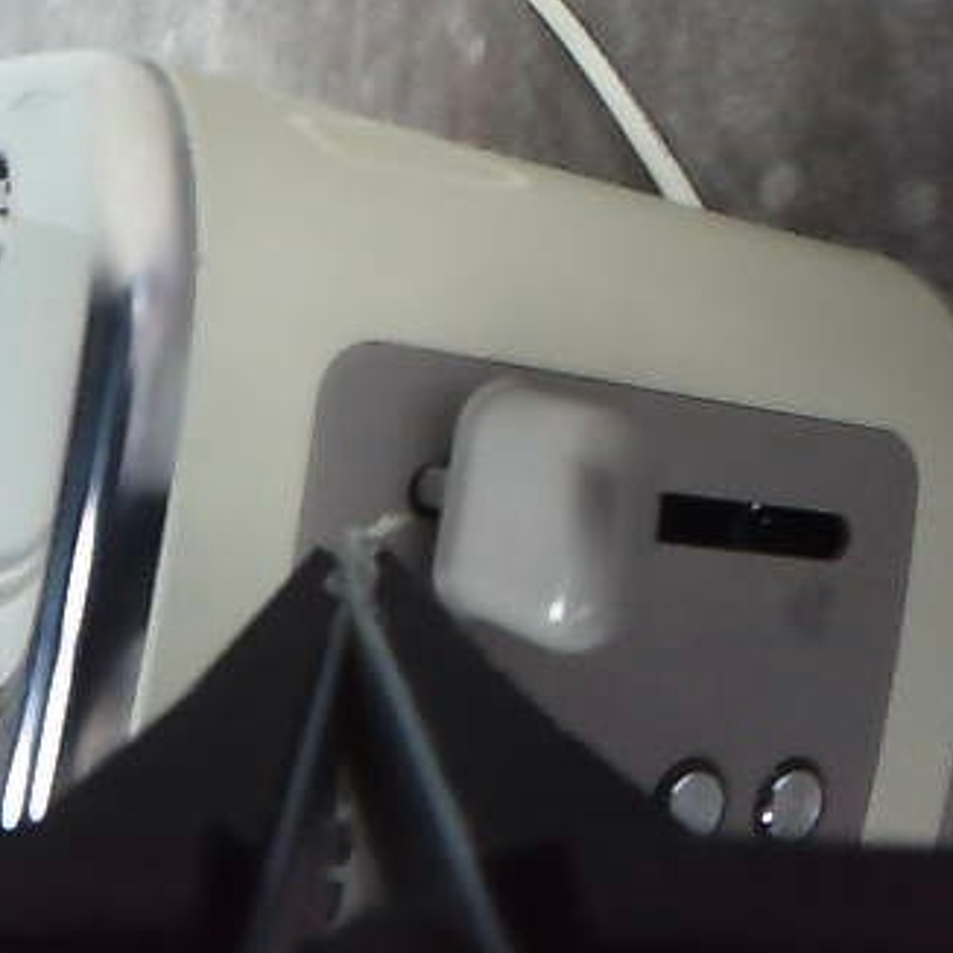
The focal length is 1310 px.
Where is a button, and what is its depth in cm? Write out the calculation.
Pixel: (542, 513)
Opposite edges: (521, 637), (570, 393)
Apparent span = √((570 − 521)² + (637 − 393)²) = 249 px
Actual span ≈ 3.2 cm
Depth = focal length × actual span ÷ apparent span = 1310 × 3.2 ÷ 249 = 16.8 cm
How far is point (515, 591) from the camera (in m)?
0.160
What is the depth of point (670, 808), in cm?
19.7
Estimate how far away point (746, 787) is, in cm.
20.4
